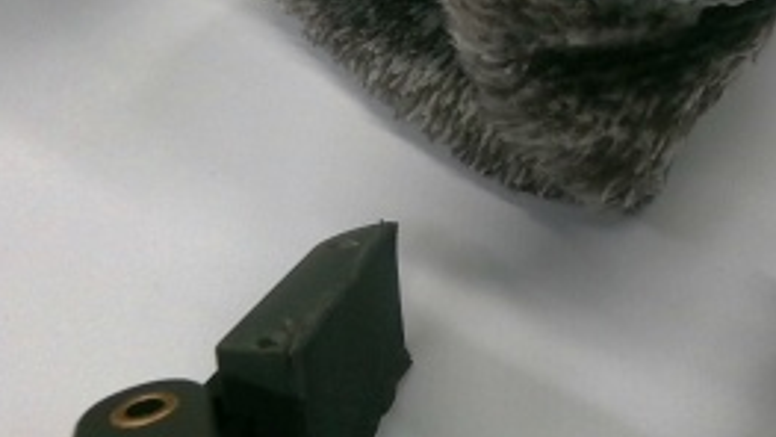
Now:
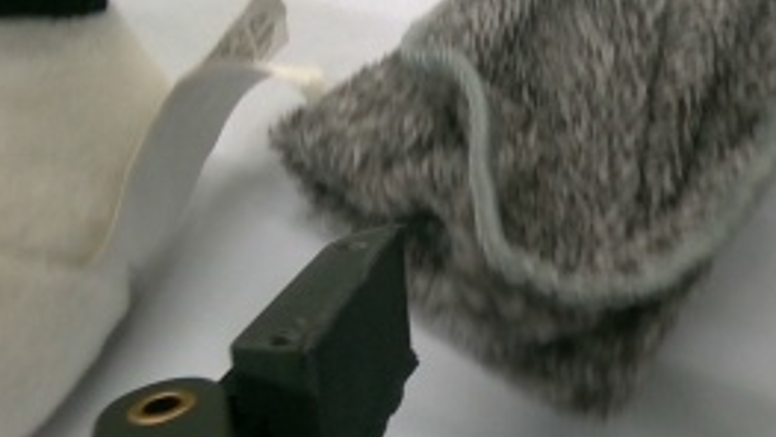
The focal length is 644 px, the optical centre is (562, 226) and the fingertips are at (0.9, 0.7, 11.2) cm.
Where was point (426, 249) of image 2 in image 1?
[407, 32]
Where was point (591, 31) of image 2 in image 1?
out of view
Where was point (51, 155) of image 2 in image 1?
out of view
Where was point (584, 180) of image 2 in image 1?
out of view
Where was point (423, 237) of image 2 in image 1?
[405, 20]
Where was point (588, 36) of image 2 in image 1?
out of view
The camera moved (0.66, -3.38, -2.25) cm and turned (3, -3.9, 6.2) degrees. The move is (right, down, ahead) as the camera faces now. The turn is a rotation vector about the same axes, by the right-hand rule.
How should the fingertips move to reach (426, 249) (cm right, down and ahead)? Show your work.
In image 1: (407, 32)
Lens distortion: small
Corrected for the turn = (407, 32) rotated by (-3, 3.9, -6.2) degrees = (437, 86)
Parallax in y = 86 - 249 = -163 px
Pixels from centre = 86 - 226 = -140 px
Depth = (focal length × move down - pixels from centre × move ahead) / parallax = (644 × (-3.38) - (-140) × (-2.25)) / (-163) = (-2176.72 - 315) / (-163) = -2491.72 / (-163) = 15.3 cm
Right of the camera = (x - centre x) × depth / focal length = (426 - 562) × 15.3 / 644 = -3.2 cm
Down from the camera = (y - centre y) × depth / focal length = (249 - 226) × 15.3 / 644 = 0.5 cm
Offset = (right, down, depth) - fingertips = (-3.2, 0.5, 15.3) - (0.9, 0.7, 11.2) = (-4.1, -0.2, 4.1) cm
Is that point where the fingertips would close? no
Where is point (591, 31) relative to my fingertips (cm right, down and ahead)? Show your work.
In image 1: out of view, so can't triangulate
Depth ≈ 11.9 cm
Right of the camera = (x - centre x) × depth / focal length = (591 - 562) × 11.9 / 644 = 0.5 cm
Down from the camera = (y - centre y) × depth / focal length = (31 - 226) × 11.9 / 644 = -3.6 cm
Offset = (right, down, depth) - fingertips = (0.5, -3.6, 11.9) - (0.9, 0.7, 11.2) = (-0.4, -4.3, 0.7) cm
Is that point where the fingertips would close? no
